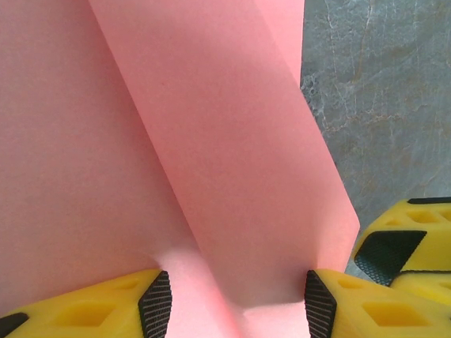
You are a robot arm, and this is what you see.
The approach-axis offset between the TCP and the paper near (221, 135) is 13 mm.
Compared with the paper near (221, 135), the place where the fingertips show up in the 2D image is lower.
